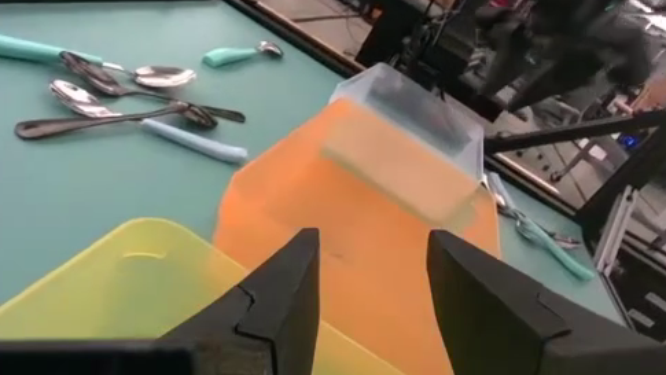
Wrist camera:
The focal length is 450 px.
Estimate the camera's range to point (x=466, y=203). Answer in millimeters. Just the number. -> 457
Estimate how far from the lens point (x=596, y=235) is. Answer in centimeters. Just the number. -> 71
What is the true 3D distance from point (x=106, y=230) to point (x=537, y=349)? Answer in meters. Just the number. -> 0.26
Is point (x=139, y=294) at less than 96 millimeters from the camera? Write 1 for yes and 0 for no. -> 0
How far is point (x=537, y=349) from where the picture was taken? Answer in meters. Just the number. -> 0.06
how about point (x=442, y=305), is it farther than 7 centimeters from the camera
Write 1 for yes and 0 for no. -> 1
